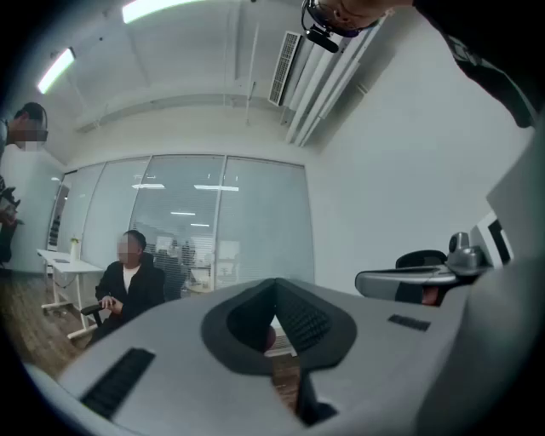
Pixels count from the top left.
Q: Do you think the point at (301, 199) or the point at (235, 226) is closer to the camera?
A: The point at (235, 226).
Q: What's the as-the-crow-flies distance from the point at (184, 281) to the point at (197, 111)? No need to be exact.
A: Around 2479 millimeters.
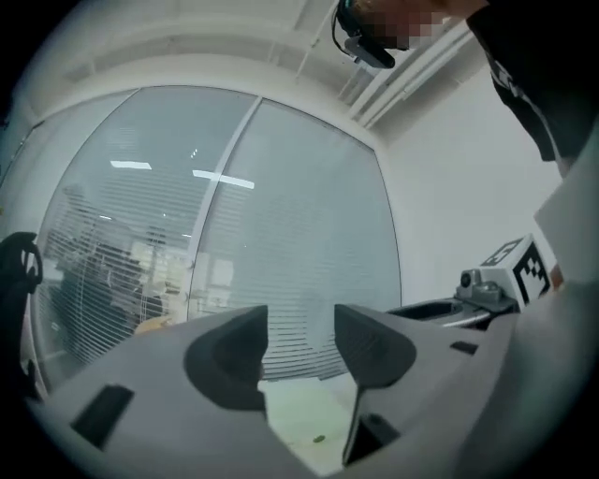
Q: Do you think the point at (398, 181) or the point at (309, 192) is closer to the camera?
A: The point at (309, 192).
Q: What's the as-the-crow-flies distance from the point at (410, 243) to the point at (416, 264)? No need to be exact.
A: Around 153 millimeters.
